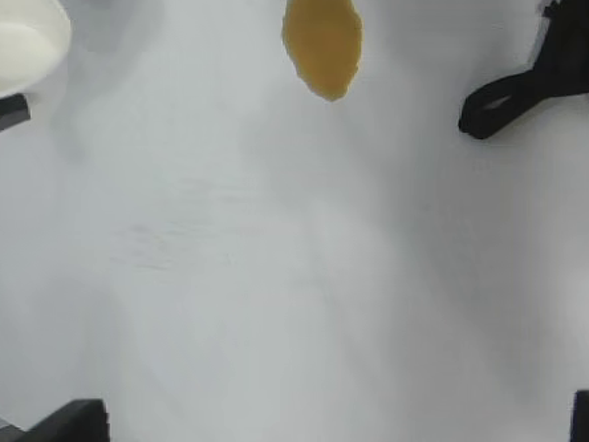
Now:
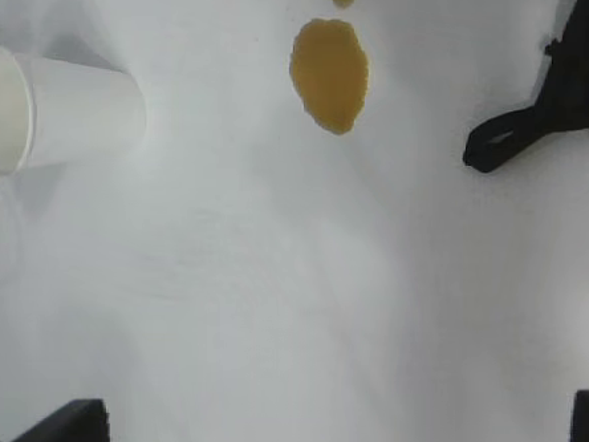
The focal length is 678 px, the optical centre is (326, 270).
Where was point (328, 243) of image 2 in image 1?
[320, 212]
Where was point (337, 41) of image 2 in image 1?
[331, 4]
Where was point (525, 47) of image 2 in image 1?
[523, 9]
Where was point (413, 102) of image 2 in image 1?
[408, 67]
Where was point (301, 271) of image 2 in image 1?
[294, 241]
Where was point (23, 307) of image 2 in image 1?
[12, 277]
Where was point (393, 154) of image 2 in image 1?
[387, 121]
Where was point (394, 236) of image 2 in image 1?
[388, 205]
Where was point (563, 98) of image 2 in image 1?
[561, 62]
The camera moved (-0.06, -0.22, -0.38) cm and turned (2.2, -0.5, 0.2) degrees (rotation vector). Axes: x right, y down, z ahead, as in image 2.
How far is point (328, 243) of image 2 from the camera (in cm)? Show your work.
Same point in image 1: (320, 212)
Lens distortion: small
Corrected for the turn = (320, 212) rotated by (-2.2, 0.5, -0.2) degrees = (326, 238)
Disparity in y = 238 - 243 = -5 px, too small to triangulate
Depth by eye ≈ 34.9 cm
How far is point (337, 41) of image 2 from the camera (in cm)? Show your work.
Same point in image 1: (331, 4)
Lens distortion: small
Corrected for the turn = (331, 4) rotated by (-2.2, 0.5, -0.2) degrees = (336, 34)
Disparity in y = 34 - 41 = -7 px, too small to triangulate
Depth by eye ≈ 32.3 cm
